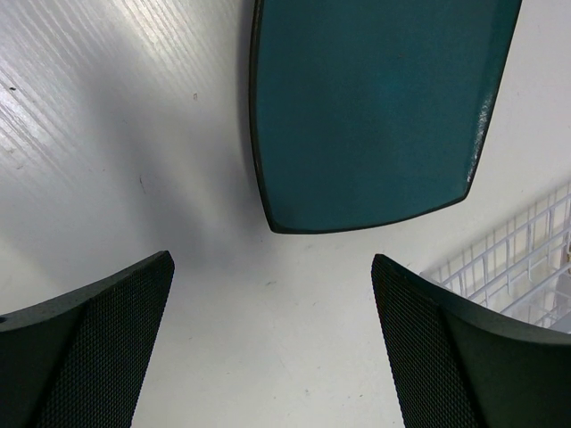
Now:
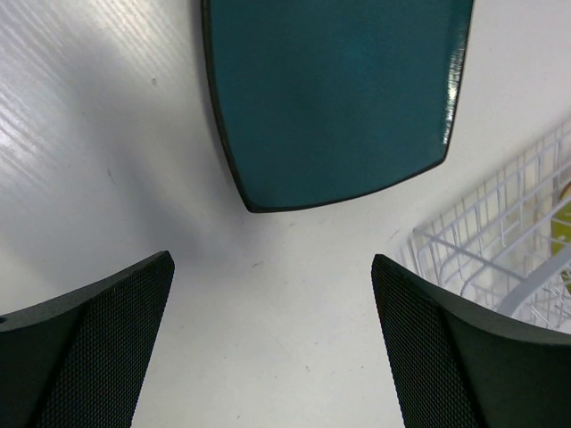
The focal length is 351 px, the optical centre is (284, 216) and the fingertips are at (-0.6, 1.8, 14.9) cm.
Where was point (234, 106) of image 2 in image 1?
[270, 127]
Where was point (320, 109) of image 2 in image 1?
[351, 137]
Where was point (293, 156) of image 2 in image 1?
[320, 180]
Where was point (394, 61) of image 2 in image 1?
[428, 97]
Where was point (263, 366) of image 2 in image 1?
[264, 386]
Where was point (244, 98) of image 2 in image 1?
[280, 120]
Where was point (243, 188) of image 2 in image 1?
[268, 207]
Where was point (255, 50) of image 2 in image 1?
[296, 76]
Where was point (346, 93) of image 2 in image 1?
[378, 124]
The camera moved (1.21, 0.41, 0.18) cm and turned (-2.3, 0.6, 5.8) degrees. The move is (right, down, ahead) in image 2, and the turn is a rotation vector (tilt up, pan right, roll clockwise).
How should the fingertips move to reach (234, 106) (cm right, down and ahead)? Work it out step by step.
In image 1: (270, 127)
Lens distortion: small
Corrected for the turn = (270, 127) rotated by (2.3, -0.6, -5.8) degrees = (256, 114)
Shift in x = 256 − 234 = 22 px
Pixels from centre = 256 − 284 = -28 px
Depth = (focal length × move right − pixels from centre × move ahead) ÷ shift = (351 × 1.21 − (-28) × 0.18) ÷ 22 = (424.71 − (-5.04)) ÷ 22 = 429.75 ÷ 22 = 19.5 cm
Right of the camera = (x − centre x) × depth ÷ focal length = (234 − 284) × 19.5 ÷ 351 = -2.8 cm
Down from the camera = (y − centre y) × depth ÷ focal length = (106 − 216) × 19.5 ÷ 351 = -6.1 cm
From the fingertips = (right, down, depth) − fingertips = (-2.8, -6.1, 19.5) − (-0.6, 1.8, 14.9) = (-2.2, -7.9, 4.6) cm
If I closed now, would that point be between the fingertips? no
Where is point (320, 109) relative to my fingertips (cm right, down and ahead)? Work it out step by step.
In image 1: (351, 137)
Lens distortion: small
Corrected for the turn = (351, 137) rotated by (2.3, -0.6, -5.8) degrees = (339, 116)
Shift in x = 339 − 320 = 19 px
Pixels from centre = 339 − 284 = 55 px
Depth = (focal length × move right − pixels from centre × move ahead) ÷ shift = (351 × 1.21 − 55 × 0.18) ÷ 19 = (424.71 − 9.9) ÷ 19 = 414.81 ÷ 19 = 21.8 cm
Right of the camera = (x − centre x) × depth ÷ focal length = (320 − 284) × 21.8 ÷ 351 = 2.2 cm
Down from the camera = (y − centre y) × depth ÷ focal length = (109 − 216) × 21.8 ÷ 351 = -6.6 cm
From the fingertips = (right, down, depth) − fingertips = (2.2, -6.6, 21.8) − (-0.6, 1.8, 14.9) = (2.8, -8.4, 6.9) cm
If I closed now, would that point be between the fingertips? no
